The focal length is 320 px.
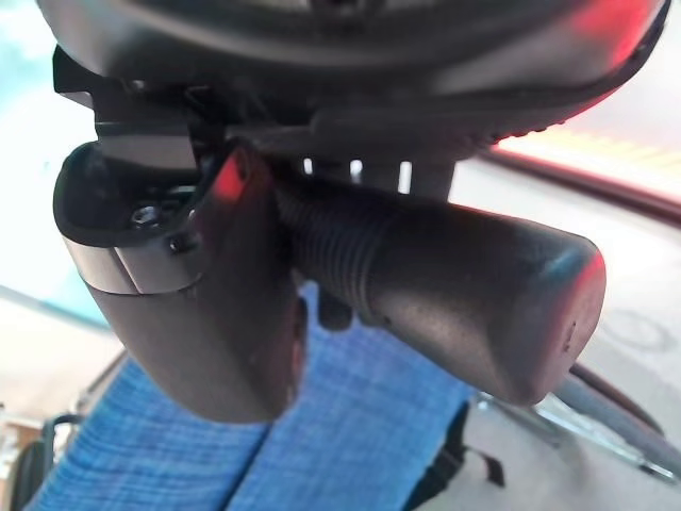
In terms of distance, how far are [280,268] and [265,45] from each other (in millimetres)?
49

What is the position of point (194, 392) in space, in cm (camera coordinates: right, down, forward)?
(-3.5, 3.1, 7.8)

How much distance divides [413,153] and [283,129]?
0.027 meters

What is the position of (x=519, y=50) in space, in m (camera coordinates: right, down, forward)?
(0.025, -0.030, 0.044)

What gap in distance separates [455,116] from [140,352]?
7.8 cm

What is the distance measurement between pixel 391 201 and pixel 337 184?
0.063 ft

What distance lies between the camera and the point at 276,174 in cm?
9.5

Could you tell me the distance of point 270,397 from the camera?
86 millimetres

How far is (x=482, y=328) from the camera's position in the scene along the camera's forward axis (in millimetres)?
55

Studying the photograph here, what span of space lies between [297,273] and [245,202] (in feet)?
0.094

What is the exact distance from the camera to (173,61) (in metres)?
0.047

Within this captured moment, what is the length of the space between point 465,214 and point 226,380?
6.6 cm

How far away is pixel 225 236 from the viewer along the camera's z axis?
61 millimetres

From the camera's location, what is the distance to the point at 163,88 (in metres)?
0.054

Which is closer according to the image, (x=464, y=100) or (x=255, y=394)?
(x=464, y=100)

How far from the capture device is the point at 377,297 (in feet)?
0.227

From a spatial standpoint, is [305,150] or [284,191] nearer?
[305,150]

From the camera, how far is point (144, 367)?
0.074 meters

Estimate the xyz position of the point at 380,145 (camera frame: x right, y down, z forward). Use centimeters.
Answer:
(0.8, -2.4, 6.3)

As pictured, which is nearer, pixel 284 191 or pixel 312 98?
pixel 312 98

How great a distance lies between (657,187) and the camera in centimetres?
63.3
